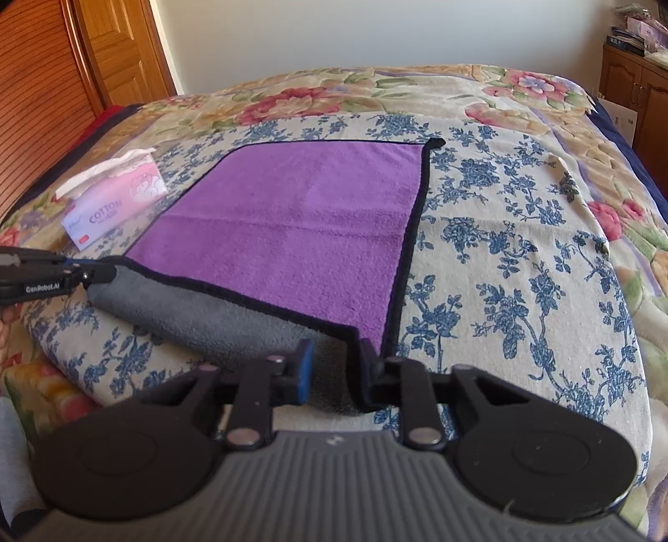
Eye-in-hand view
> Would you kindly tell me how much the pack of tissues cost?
I'm afraid I can't tell what the tissues cost from the photo.
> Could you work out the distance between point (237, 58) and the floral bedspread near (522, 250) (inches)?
72.0 inches
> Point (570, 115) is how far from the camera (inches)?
18.6 inches
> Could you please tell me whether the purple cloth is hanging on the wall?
No, the purple cloth is lying on the bed.
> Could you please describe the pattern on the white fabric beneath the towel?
It has a pattern of blue flowers and leaves.
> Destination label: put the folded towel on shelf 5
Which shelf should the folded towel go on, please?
Shelf 5
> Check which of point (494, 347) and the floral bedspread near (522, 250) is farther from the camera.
The floral bedspread near (522, 250)
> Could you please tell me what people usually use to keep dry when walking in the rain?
An umbrella or a raincoat
